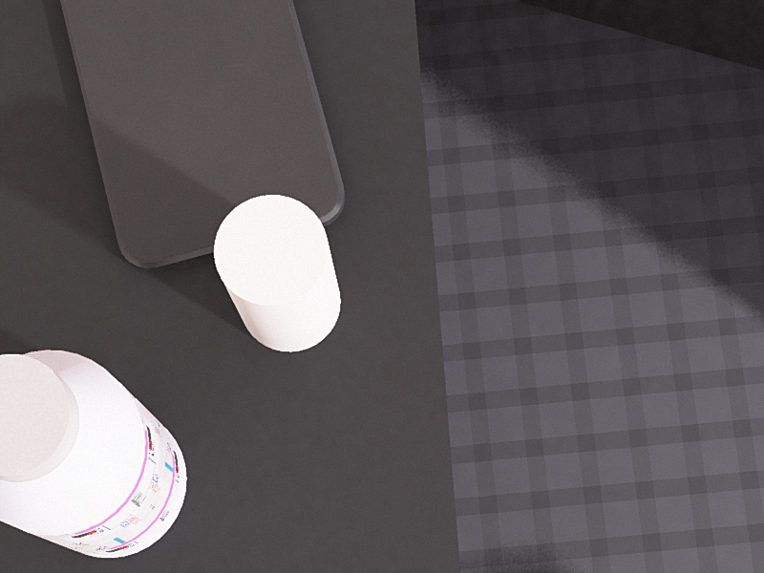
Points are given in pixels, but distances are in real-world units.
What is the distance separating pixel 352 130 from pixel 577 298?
9.15 inches

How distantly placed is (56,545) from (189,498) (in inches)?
1.76

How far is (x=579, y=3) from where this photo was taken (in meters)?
0.775

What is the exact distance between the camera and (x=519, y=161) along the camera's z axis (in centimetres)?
77.8

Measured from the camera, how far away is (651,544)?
2.411 feet

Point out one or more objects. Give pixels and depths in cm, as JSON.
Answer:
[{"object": "cylinder", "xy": [279, 271], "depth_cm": 48.0}]

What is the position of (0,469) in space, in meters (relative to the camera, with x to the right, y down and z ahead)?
(-0.092, 0.044, 0.401)

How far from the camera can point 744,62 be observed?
78.1 cm

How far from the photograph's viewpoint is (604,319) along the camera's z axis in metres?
0.759

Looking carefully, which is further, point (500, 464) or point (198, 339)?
point (500, 464)

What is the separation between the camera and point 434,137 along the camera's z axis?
783 millimetres

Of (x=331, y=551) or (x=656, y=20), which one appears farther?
(x=656, y=20)

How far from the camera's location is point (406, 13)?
0.570 metres

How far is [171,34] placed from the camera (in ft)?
1.843

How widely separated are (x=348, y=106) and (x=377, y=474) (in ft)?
0.411

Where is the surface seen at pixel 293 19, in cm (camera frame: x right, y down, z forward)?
(-3.0, -9.0, 56.2)

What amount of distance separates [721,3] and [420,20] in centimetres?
14.7

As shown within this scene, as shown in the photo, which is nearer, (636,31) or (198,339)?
(198,339)
